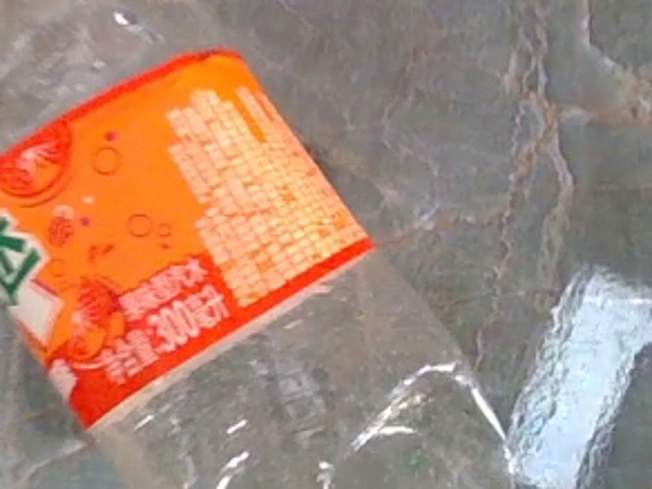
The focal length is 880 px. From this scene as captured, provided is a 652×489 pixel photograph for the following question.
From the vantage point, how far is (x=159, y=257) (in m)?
0.122

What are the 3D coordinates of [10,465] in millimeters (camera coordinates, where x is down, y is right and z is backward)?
(45, -65, -177)

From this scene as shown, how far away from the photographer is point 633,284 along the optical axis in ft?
0.605

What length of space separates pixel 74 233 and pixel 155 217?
0.012 metres

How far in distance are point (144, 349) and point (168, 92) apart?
38 millimetres

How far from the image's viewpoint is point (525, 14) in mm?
180

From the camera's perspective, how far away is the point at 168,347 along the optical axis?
12.1 centimetres

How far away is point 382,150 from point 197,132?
0.197 ft

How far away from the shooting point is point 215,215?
0.125m

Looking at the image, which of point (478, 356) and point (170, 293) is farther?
point (478, 356)

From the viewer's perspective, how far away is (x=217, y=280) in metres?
0.123

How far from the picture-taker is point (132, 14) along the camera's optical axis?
133 millimetres

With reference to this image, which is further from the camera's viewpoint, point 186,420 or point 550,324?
point 550,324

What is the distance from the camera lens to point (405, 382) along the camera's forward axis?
13.0cm

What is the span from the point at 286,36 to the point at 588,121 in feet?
0.207

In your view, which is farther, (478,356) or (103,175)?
(478,356)

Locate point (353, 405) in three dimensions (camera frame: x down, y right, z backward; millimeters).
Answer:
(22, 3, -126)

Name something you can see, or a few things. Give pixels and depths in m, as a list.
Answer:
- orange-capped bottle [161,228]: 0.123 m
